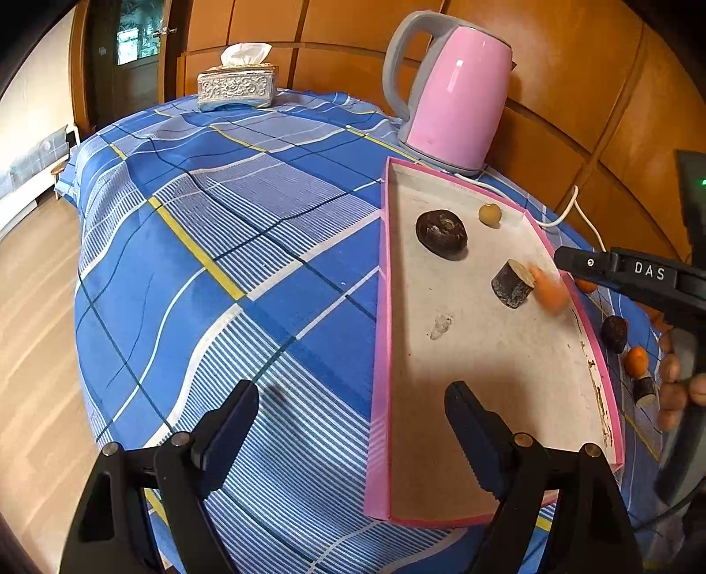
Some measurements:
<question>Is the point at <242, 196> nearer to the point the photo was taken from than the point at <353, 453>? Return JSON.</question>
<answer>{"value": false}</answer>
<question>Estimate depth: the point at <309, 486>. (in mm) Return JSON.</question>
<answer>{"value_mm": 106}</answer>
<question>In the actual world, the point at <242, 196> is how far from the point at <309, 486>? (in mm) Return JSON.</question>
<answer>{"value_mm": 225}</answer>
